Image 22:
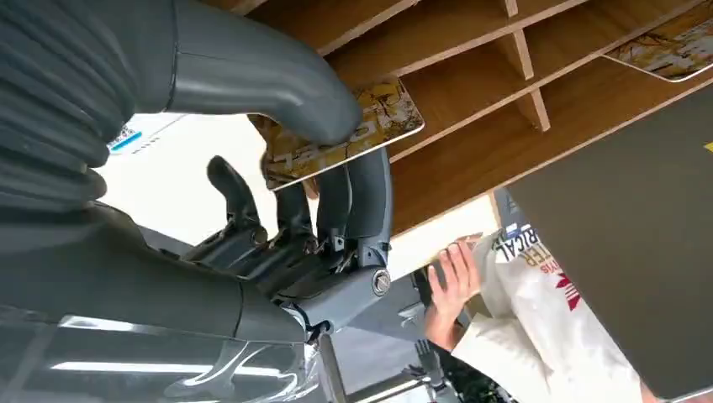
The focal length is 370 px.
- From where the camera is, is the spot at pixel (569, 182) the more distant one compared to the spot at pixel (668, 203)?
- yes
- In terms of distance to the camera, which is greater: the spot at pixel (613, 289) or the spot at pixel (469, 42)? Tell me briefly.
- The spot at pixel (613, 289) sits farther back.
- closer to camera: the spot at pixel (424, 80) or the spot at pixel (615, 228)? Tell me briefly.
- It looks like the spot at pixel (424, 80) is nearer.
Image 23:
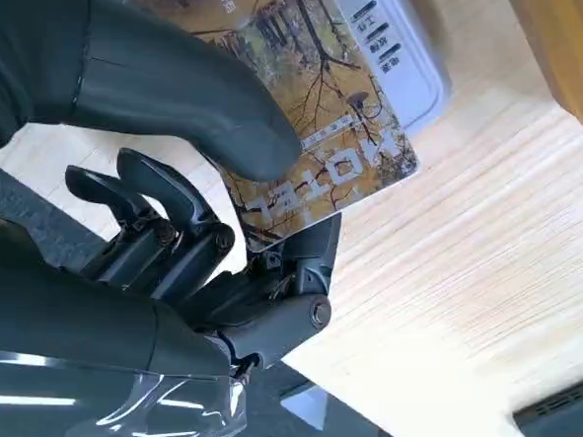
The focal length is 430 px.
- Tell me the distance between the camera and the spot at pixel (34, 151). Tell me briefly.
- Around 188 mm.
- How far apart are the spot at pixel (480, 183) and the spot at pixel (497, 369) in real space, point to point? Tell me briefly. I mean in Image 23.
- About 162 mm, straight-line.
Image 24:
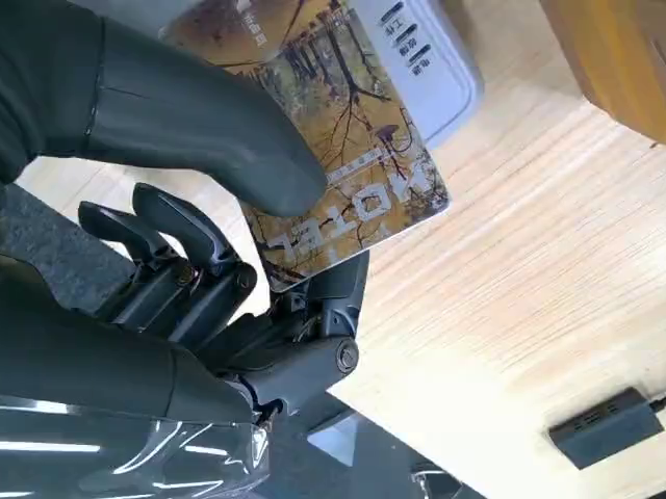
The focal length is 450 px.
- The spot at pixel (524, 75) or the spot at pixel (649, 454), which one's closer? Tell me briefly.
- Going with the spot at pixel (524, 75).
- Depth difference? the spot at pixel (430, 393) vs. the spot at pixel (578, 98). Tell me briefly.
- My estimate is 108 mm.
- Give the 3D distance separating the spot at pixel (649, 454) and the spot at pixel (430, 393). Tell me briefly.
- Just about 237 mm.
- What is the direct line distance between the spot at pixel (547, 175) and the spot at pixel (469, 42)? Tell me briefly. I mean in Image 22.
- Straight line: 252 mm.
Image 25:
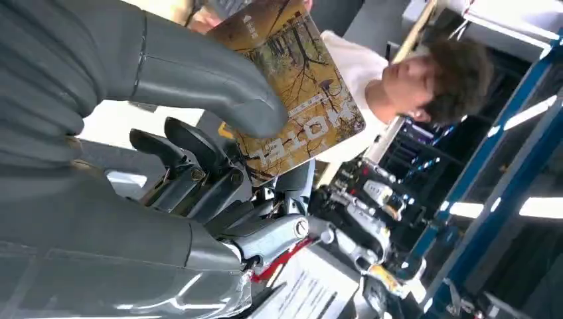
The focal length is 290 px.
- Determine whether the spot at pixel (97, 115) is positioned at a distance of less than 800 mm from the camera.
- yes
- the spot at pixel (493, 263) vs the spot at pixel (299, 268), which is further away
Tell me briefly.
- That's the spot at pixel (299, 268).
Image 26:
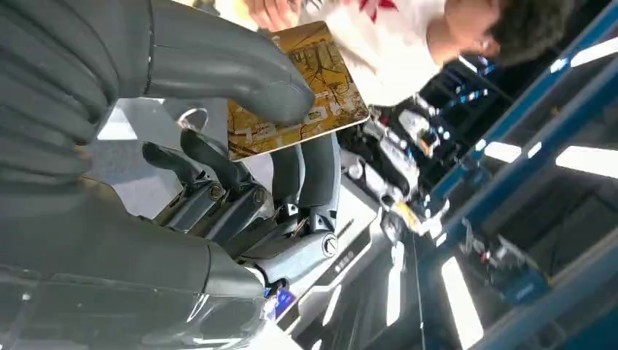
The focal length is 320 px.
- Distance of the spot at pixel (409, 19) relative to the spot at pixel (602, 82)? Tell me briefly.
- Around 3874 mm, point to point.
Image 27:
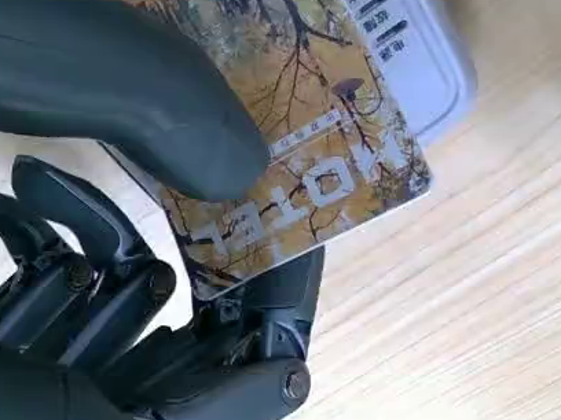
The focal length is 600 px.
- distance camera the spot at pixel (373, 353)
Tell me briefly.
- About 230 mm.
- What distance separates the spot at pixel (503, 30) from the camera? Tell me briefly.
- I'd say 169 mm.
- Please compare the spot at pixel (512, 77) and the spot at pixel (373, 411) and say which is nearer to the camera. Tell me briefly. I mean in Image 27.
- Going with the spot at pixel (512, 77).
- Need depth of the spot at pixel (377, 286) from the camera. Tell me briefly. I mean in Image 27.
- 212 mm or so.
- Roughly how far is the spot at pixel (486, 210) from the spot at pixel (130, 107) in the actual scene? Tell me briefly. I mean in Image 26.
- Just about 3985 mm.
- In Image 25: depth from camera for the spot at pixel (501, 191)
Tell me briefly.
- About 3514 mm.
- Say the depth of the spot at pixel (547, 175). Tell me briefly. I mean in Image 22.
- Looks like 340 mm.
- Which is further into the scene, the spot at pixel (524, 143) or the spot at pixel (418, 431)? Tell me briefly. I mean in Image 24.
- the spot at pixel (418, 431)
